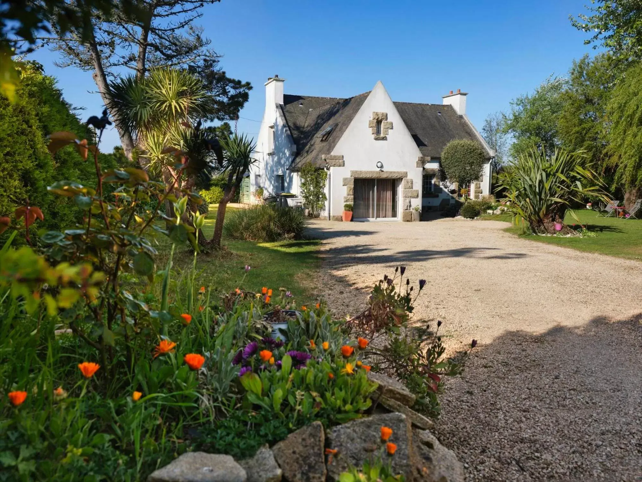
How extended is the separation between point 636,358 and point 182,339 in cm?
451

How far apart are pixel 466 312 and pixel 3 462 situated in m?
5.75

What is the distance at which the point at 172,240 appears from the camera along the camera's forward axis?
7.04 feet

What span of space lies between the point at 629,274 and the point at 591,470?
747 cm

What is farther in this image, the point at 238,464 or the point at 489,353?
the point at 489,353

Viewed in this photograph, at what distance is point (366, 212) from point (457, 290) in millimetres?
17193

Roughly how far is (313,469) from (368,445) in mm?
281

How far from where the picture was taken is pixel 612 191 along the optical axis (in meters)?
26.0

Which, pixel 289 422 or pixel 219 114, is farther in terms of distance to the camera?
pixel 219 114

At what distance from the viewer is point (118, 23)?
18.3 metres

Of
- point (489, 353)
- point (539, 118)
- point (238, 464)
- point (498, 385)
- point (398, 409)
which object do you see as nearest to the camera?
point (238, 464)

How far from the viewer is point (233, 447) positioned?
6.63 ft

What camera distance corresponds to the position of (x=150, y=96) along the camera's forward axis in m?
13.9

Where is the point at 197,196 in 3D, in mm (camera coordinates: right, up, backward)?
(-614, 222, -2445)

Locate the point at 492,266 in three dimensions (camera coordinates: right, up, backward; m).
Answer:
(3.46, -0.52, -9.90)

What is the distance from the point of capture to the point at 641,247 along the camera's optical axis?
12680 mm

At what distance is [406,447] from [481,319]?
170 inches

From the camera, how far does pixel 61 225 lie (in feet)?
17.2

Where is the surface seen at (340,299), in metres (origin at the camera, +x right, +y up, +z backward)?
(0.28, -0.84, -7.07)

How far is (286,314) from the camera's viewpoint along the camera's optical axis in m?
3.66

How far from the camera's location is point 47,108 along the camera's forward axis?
5.17 meters

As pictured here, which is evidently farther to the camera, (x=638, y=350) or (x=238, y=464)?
(x=638, y=350)

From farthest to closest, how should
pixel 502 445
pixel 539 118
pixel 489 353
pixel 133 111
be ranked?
1. pixel 539 118
2. pixel 133 111
3. pixel 489 353
4. pixel 502 445
